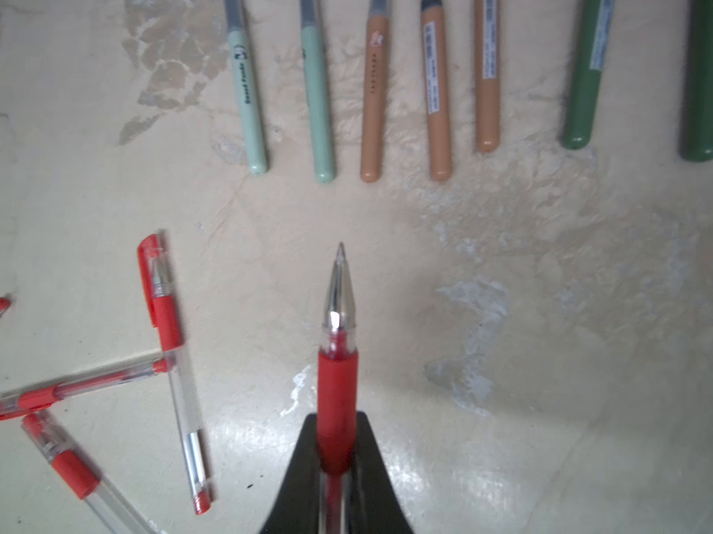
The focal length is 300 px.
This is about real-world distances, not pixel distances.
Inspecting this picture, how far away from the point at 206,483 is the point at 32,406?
131mm

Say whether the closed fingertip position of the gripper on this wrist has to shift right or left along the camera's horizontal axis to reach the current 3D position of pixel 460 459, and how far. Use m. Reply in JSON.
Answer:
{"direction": "right", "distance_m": 0.056}

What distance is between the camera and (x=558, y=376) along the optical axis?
0.466ft

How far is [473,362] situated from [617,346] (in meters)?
0.059

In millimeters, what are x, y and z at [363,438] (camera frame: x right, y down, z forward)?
(1, 43, 81)

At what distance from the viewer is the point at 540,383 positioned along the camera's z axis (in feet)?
0.469

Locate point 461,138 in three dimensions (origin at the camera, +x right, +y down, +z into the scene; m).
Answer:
(0.052, -0.061, 0.155)

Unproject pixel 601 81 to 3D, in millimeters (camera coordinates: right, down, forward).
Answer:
(111, -80, 145)

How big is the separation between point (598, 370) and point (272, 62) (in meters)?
0.224

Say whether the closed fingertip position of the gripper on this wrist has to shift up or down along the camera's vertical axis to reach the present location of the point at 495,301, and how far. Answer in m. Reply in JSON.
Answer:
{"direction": "up", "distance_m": 0.034}

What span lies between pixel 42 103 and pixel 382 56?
0.254 m

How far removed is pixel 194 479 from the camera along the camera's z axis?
16.5cm

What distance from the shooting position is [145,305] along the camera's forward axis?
0.592 ft

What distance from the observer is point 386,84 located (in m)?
0.159

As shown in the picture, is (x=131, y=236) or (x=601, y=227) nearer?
(x=601, y=227)

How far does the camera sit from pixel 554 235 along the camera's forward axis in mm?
146

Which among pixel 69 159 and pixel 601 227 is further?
pixel 69 159

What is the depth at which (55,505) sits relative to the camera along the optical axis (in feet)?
0.600

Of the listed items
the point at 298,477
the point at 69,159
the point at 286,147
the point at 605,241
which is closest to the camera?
the point at 298,477

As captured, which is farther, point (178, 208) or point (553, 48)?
point (178, 208)

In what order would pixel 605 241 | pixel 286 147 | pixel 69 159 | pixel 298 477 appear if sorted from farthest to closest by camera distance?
pixel 69 159 → pixel 286 147 → pixel 605 241 → pixel 298 477

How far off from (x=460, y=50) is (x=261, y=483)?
0.238 meters

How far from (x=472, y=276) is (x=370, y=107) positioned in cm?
9.5

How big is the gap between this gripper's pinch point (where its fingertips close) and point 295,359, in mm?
72

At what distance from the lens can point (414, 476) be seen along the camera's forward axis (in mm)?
149

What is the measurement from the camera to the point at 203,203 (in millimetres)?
178

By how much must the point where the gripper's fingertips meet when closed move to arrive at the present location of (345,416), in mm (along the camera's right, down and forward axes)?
(5, -15, -21)
